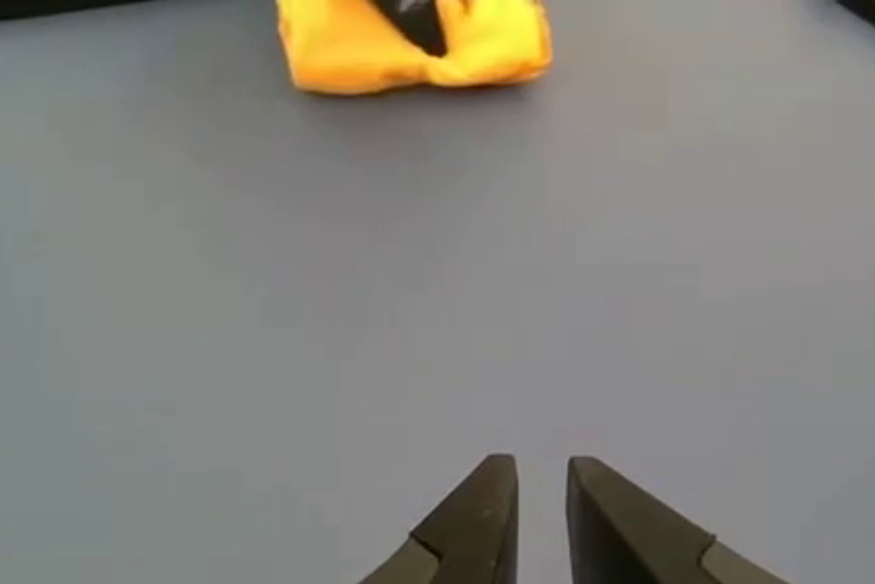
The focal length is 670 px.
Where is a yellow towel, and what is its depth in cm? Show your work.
Location: (351, 54)
Endpoints: (283, 47), (550, 47)
Size in the image = 550 - 283 = 267 px
Physical size ≈ 16.2 cm
Distance from the camera = focal length × physical size / size in the image = 670 × 16.2 / 267 = 40.7 cm
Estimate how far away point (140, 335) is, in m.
0.312
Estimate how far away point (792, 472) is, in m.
0.279
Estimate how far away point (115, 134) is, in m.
0.396
